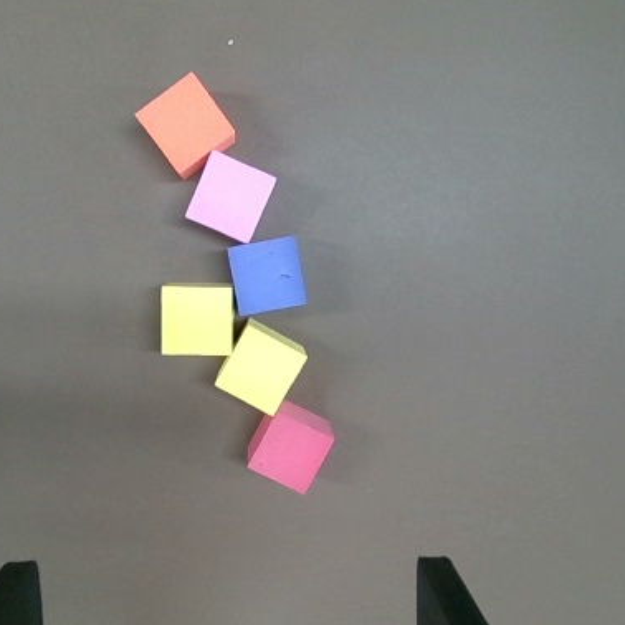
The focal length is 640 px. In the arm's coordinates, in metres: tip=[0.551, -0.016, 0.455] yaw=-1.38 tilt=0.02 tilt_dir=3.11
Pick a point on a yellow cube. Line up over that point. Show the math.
Yellow cube: at (265, 361)
Going straight down, the gripper lands at: (257, 345)
Offset right in the picture ≈ 0.008 m
Offset up in the picture ≈ -0.014 m
Picture right, in the arm's axes = (cos(yaw), sin(yaw)) = (cos(-1.38), sin(-1.38)) = (0.190, -0.982)
Picture up, in the arm's axes = (-sin(yaw), cos(yaw)) = (0.982, 0.190)
Move = offset right × picture right + offset up × picture up = 0.008 × (0.190, -0.982) + (-0.014) × (0.982, 0.190) = (-0.012, -0.011) m
New position = tip + move = (0.551, -0.016) + (-0.012, -0.011) = (0.539, -0.027) m
Length of the move = √((-0.012)² + (-0.011)²) = 0.016 m
Lined up before moving (within 0.02 m)? 0.016 < 0.02, so yes
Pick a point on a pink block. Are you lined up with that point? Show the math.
Pink block: at (232, 190)
Going straight down, the gripper lands at: (257, 345)
Offset right in the picture ≈ -0.019 m
Offset up in the picture ≈ 0.132 m
Picture right, in the arm's axes = (cos(yaw), sin(yaw)) = (cos(-1.38), sin(-1.38)) = (0.190, -0.982)
Picture up, in the arm's axes = (-sin(yaw), cos(yaw)) = (0.982, 0.190)
Move = offset right × picture right + offset up × picture up = -0.019 × (0.190, -0.982) + 0.132 × (0.982, 0.190) = (0.126, 0.044) m
New position = tip + move = (0.551, -0.016) + (0.126, 0.044) = (0.677, 0.028) m
Length of the move = √(0.126² + 0.044²) = 0.133 m
Lined up (within 0.02 m)? 0.133 ≥ 0.02, so no
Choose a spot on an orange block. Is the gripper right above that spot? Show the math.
Orange block: at (186, 121)
Going straight down, the gripper lands at: (257, 345)
Offset right in the picture ≈ -0.055 m
Offset up in the picture ≈ 0.188 m
Picture right, in the arm's axes = (cos(yaw), sin(yaw)) = (cos(-1.38), sin(-1.38)) = (0.190, -0.982)
Picture up, in the arm's axes = (-sin(yaw), cos(yaw)) = (0.982, 0.190)
Move = offset right × picture right + offset up × picture up = -0.055 × (0.190, -0.982) + 0.188 × (0.982, 0.190) = (0.174, 0.090) m
New position = tip + move = (0.551, -0.016) + (0.174, 0.090) = (0.725, 0.074) m
Length of the move = √(0.174² + 0.090²) = 0.196 m
Lined up (within 0.02 m)? 0.196 ≥ 0.02, so no
